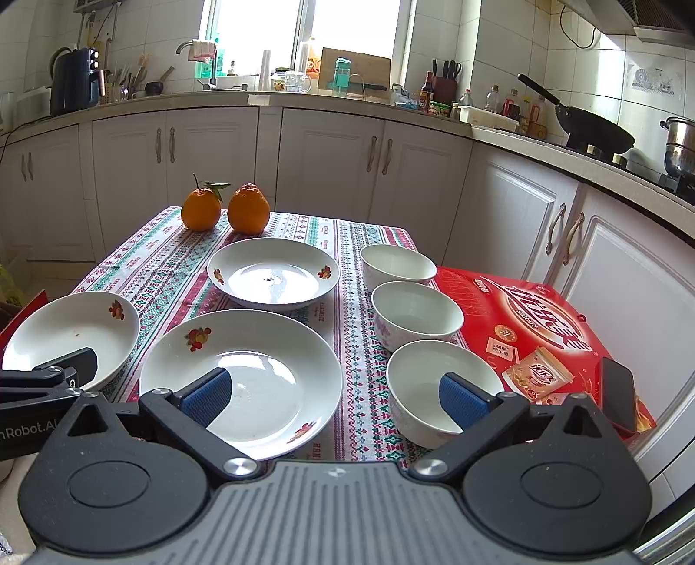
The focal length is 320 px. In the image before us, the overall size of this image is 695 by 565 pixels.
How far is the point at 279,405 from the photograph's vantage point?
278mm

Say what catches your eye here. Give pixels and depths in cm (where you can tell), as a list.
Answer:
- red box [534, 322]: 49.0 cm
- near-middle plate [269, 370]: 31.4 cm
- phone [619, 398]

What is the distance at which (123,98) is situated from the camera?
106.6 cm

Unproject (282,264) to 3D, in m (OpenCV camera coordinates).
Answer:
(-0.084, -0.053, 0.501)

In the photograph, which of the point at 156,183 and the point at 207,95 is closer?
the point at 207,95

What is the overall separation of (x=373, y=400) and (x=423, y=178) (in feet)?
3.70

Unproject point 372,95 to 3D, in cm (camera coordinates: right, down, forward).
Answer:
(17.3, -99.4, 136.0)

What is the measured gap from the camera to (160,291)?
405mm

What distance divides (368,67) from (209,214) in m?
1.31

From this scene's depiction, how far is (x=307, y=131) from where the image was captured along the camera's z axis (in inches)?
42.75

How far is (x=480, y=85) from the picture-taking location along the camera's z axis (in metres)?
1.18

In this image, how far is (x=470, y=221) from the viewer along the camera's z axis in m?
1.19

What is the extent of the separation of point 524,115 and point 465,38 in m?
0.51

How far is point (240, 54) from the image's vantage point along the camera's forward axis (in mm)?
1307

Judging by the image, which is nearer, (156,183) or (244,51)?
(156,183)

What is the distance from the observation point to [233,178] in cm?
116.1

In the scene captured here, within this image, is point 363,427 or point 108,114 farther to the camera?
point 108,114

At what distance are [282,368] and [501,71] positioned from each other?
167.0 centimetres
